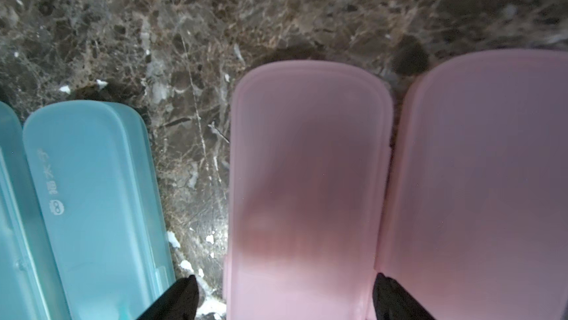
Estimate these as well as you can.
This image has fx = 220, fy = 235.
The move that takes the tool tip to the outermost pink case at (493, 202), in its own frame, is 9.9 centimetres right, 2.4 centimetres up and 2.3 centimetres forward.
